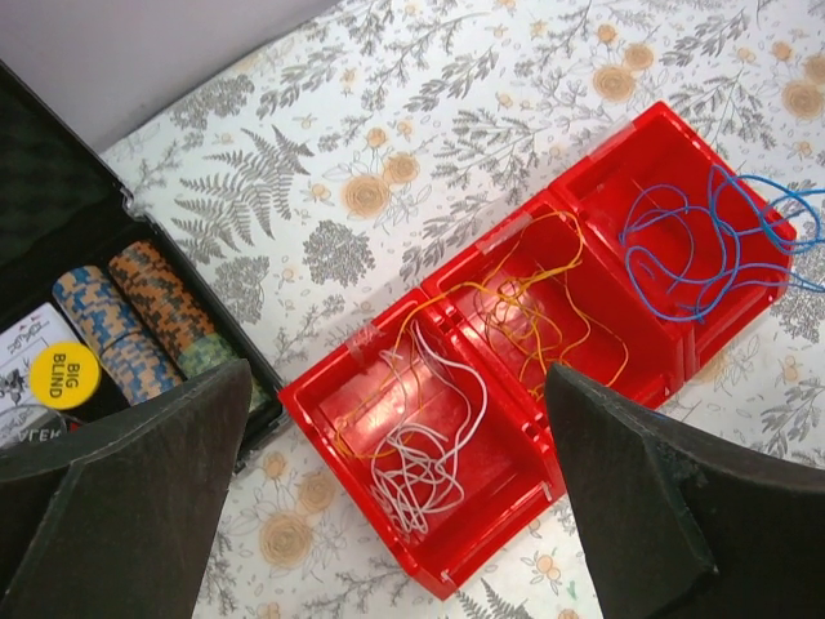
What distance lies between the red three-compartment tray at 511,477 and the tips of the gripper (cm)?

27.2 centimetres

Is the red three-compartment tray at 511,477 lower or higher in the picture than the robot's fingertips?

lower

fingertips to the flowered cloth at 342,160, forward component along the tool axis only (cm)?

31.4 centimetres

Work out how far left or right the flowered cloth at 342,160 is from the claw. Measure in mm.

55 millimetres to the left

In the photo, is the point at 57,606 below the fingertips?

yes

